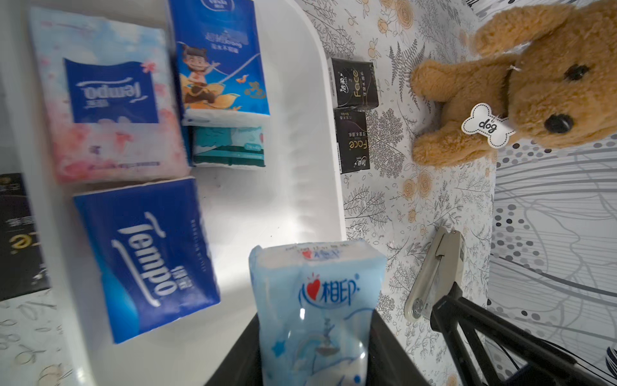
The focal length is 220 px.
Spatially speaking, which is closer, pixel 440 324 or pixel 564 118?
pixel 440 324

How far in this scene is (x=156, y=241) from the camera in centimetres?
11.2

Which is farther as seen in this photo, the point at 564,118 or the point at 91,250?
the point at 564,118

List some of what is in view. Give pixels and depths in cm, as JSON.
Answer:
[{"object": "storage box", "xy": [300, 187], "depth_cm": 21.9}, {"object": "toy dog", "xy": [534, 83], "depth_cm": 21.8}, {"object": "pocket tissues", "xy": [147, 260], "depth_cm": 11.1}, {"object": "light blue packet", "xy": [314, 300], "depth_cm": 7.1}]

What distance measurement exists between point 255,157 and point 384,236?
209mm

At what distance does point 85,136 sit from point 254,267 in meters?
0.101

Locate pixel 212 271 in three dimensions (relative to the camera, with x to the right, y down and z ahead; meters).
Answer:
(-0.060, 0.044, 0.131)

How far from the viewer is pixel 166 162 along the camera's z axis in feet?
0.381

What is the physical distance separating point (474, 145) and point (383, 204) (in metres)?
0.140

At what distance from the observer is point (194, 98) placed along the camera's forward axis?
120 millimetres

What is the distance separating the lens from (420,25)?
0.338 meters

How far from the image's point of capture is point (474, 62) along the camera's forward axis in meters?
0.286

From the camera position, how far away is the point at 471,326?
0.138 m

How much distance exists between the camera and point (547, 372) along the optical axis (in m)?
0.109

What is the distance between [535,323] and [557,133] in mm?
488

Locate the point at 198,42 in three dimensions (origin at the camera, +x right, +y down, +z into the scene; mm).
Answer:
(-64, -80, 122)

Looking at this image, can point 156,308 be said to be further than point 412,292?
No

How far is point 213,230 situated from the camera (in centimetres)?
18.3
